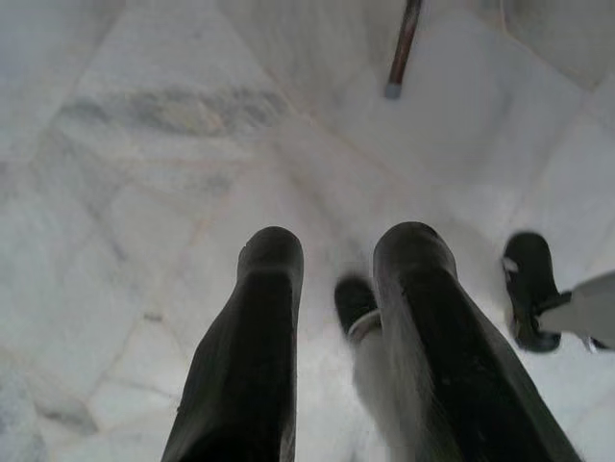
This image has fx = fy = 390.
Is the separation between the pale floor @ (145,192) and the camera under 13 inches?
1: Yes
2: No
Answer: 2
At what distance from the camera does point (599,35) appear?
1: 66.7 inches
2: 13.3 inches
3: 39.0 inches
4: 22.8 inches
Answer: 4
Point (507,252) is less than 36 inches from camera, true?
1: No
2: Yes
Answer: 2
